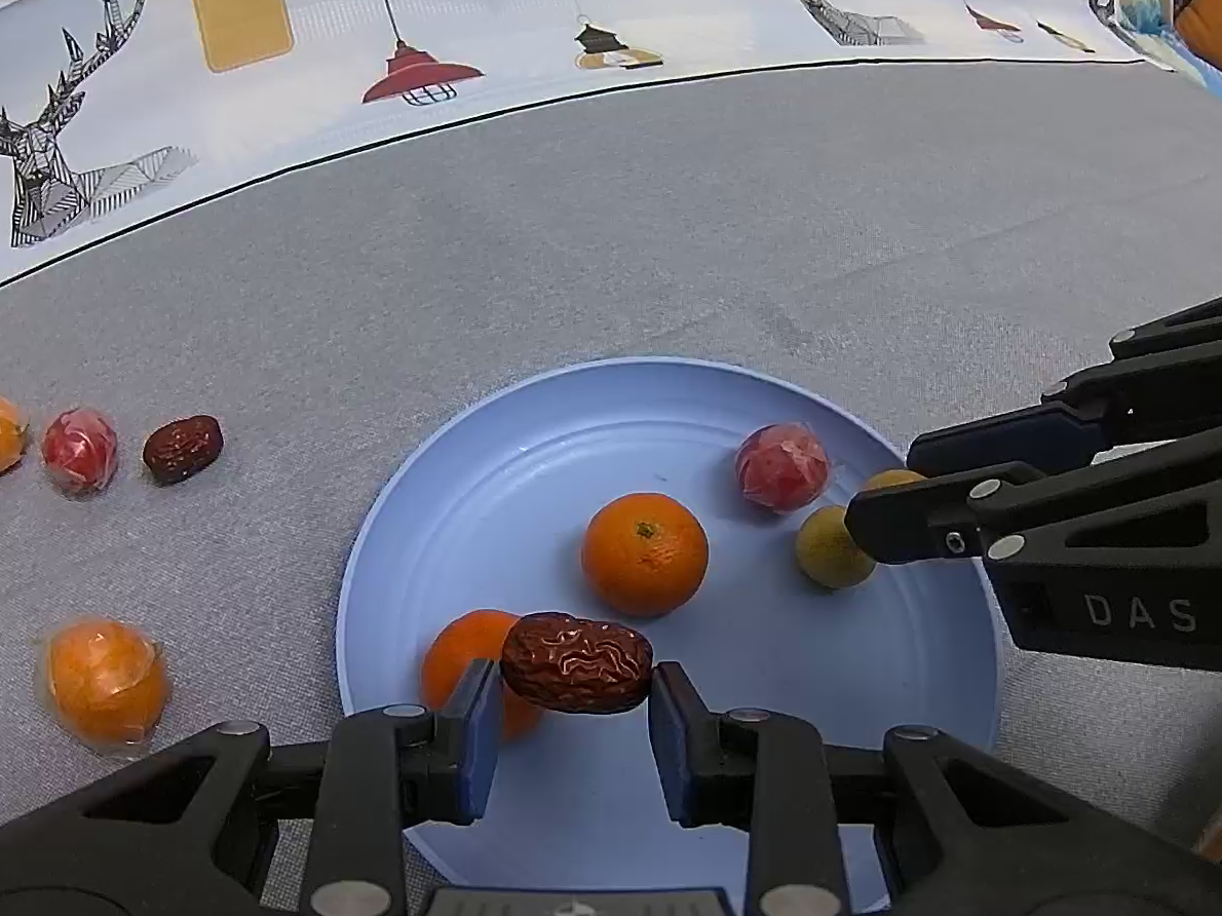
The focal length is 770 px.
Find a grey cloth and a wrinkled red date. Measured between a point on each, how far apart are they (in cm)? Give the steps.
Grey cloth: at (603, 240), depth ≈ 35.0 cm
Wrinkled red date: at (576, 661), depth ≈ 15.1 cm
Offset in the image plane ≈ 15.5 cm
Depth offset = 35.0 − 15.1 = 19.9 cm
Distance = √(offset in the image plane² + depth offset²) = √(15.5² + 19.9²) = 25.2 cm
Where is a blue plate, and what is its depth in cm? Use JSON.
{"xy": [438, 527], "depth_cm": 24.3}
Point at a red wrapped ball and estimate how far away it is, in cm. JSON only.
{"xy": [81, 449], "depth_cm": 24.2}
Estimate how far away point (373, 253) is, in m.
0.339
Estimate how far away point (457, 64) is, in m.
0.449
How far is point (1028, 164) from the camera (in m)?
0.443
